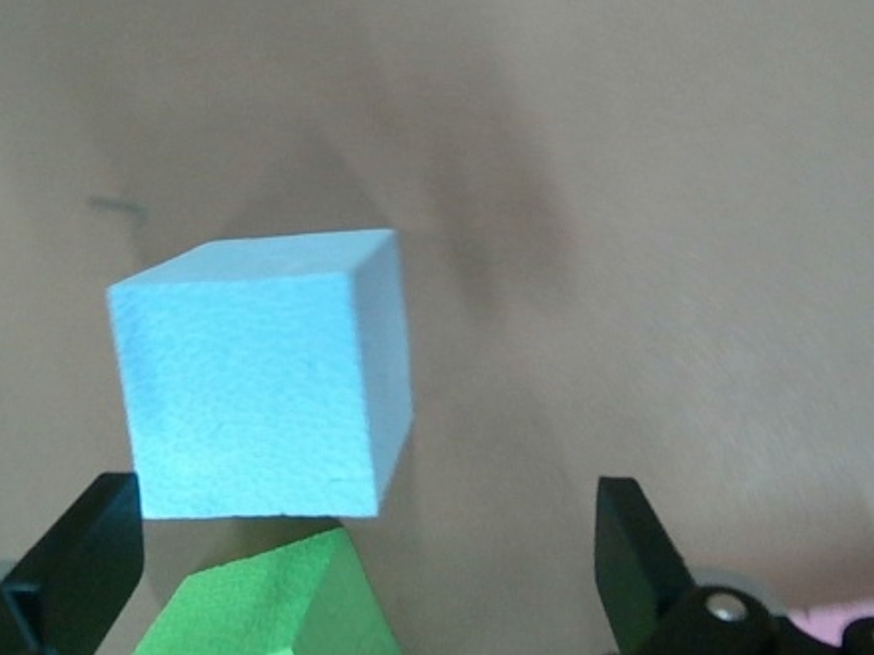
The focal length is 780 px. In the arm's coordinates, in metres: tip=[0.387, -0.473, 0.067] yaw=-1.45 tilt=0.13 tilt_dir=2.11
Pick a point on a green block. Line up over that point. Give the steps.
Green block: at (262, 630)
Spot straight below the gripper: (374, 503)
Error right in the image ≈ -0.035 m
Error up in the image ≈ -0.050 m
Image right, in the arm's axes = (cos(yaw), sin(yaw)) = (cos(-1.45), sin(-1.45)) = (0.121, -0.993)
Image up, in the arm's axes = (-sin(yaw), cos(yaw)) = (0.993, 0.121)
Move = error right * image right + error up * image up = -0.035 * (0.121, -0.993) + (-0.050) * (0.993, 0.121) = (-0.054, 0.029) m
Goal = tip + move = (0.387, -0.473) + (-0.054, 0.029) = (0.333, -0.444) m
Length of the move = sqrt((-0.054)^2 + 0.029^2) = 0.061 m
Lined up before moving (within 0.02 m)? 0.061 >= 0.02, so no
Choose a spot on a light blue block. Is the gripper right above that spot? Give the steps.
Light blue block: at (262, 374)
Spot straight below the gripper: (374, 503)
Error right in the image ≈ -0.025 m
Error up in the image ≈ 0.028 m
Image right, in the arm's axes = (cos(yaw), sin(yaw)) = (cos(-1.45), sin(-1.45)) = (0.121, -0.993)
Image up, in the arm's axes = (-sin(yaw), cos(yaw)) = (0.993, 0.121)
Move = error right * image right + error up * image up = -0.025 * (0.121, -0.993) + 0.028 * (0.993, 0.121) = (0.025, 0.028) m
Goal = tip + move = (0.387, -0.473) + (0.025, 0.028) = (0.412, -0.445) m
Length of the move = sqrt(0.025^2 + 0.028^2) = 0.038 m
Lined up (within 0.02 m)? 0.038 >= 0.02, so no
